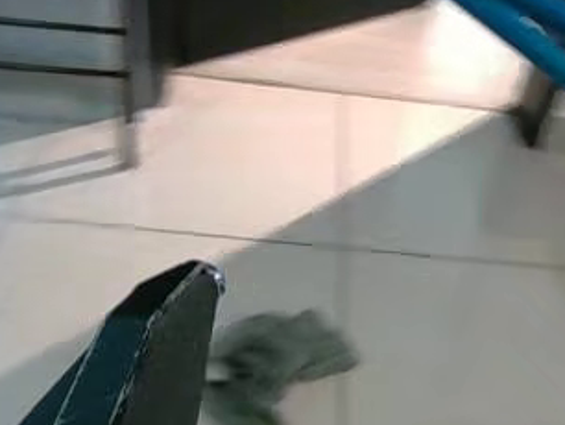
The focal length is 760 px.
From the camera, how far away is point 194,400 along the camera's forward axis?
10.1 cm

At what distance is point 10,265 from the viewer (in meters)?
1.091

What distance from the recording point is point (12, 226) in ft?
3.762

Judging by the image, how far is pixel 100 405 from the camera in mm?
77

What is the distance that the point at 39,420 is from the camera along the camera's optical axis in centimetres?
7.7

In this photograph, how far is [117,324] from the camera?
0.289 feet

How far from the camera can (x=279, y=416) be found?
951mm

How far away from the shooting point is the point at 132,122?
49.66 inches

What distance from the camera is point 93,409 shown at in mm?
76

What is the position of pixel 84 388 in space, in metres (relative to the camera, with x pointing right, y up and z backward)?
(-0.020, -0.018, -0.079)
